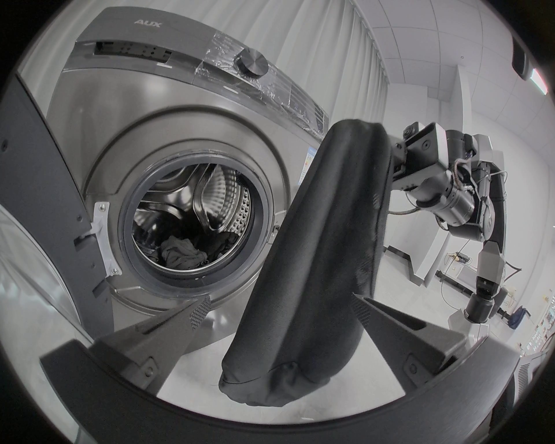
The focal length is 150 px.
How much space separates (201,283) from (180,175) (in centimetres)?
35.7

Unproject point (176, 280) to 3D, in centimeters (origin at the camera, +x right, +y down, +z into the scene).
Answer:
(-24.8, 14.6, 31.2)

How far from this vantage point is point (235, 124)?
0.24 metres

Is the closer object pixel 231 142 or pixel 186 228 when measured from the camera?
pixel 231 142

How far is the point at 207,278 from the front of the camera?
0.37m

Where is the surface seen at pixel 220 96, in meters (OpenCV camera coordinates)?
(-0.092, -0.203, 0.191)

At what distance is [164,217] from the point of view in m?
0.46

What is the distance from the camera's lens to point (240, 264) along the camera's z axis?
0.40m

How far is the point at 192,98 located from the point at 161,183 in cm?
35.5

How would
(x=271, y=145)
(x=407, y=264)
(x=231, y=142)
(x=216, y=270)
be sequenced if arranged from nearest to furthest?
(x=231, y=142) < (x=271, y=145) < (x=216, y=270) < (x=407, y=264)

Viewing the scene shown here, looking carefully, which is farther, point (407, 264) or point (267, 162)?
point (407, 264)

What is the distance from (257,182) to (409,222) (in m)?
2.58

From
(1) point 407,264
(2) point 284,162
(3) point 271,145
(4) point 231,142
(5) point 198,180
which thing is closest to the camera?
(4) point 231,142

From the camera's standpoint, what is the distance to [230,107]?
0.21 m

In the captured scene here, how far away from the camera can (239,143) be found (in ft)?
0.86

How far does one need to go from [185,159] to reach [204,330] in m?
0.49

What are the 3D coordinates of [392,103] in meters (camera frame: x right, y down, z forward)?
(1.835, -1.884, 1.609)

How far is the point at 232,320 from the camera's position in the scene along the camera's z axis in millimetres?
458

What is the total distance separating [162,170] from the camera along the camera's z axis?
18.9cm

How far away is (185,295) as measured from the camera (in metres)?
0.30

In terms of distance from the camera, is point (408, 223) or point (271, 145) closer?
point (271, 145)

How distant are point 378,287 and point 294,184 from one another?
50.77 inches

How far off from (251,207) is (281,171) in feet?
0.41
